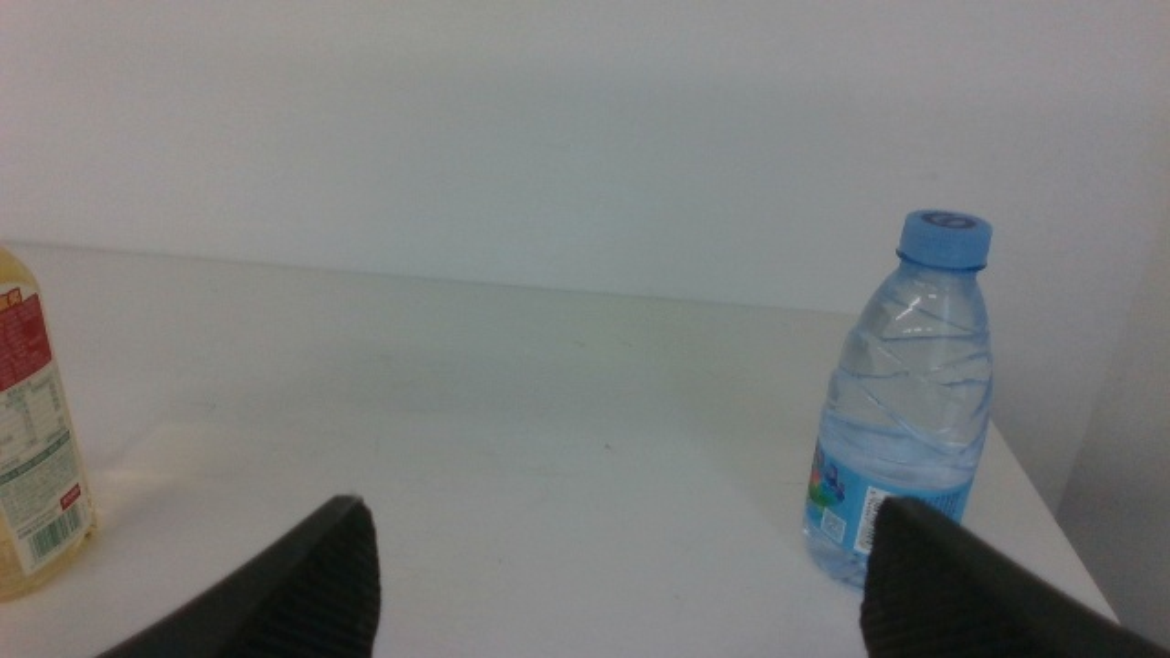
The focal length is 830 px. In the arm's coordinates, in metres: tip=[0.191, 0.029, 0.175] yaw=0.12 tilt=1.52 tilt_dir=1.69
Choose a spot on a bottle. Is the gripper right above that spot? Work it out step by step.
Bottle: at (907, 399)
Going straight down, the gripper lands: below the picture
Offset right in the picture ≈ 0.120 m
Offset up in the picture ≈ 0.186 m
Picture right, in the arm's axes = (cos(yaw), sin(yaw)) = (cos(0.12), sin(0.12)) = (0.993, 0.120)
Picture up, in the arm's axes = (-sin(yaw), cos(yaw)) = (-0.120, 0.993)
Move = offset right × picture right + offset up × picture up = 0.120 × (0.993, 0.120) + 0.186 × (-0.120, 0.993) = (0.097, 0.199) m
Target = tip + move = (0.191, 0.029) + (0.097, 0.199) = (0.288, 0.228) m
Distance to move = √(0.097² + 0.199²) = 0.221 m
Lined up (within 0.02 m)? 0.221 ≥ 0.02, so no
